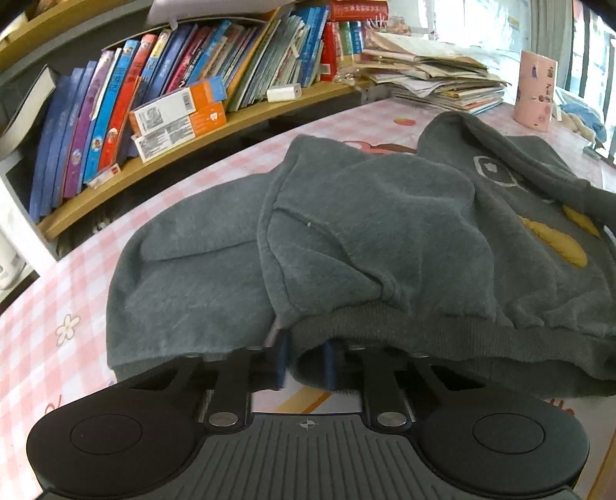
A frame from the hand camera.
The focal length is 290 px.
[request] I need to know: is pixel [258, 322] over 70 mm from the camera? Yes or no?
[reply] yes
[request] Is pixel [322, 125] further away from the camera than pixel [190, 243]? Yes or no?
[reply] yes
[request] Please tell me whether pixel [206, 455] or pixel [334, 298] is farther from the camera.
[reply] pixel [334, 298]
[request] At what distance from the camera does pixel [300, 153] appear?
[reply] 233 mm
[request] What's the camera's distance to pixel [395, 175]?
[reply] 204 mm
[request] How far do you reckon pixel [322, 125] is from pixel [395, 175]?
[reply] 286 mm
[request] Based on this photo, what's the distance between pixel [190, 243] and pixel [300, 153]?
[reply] 119 mm
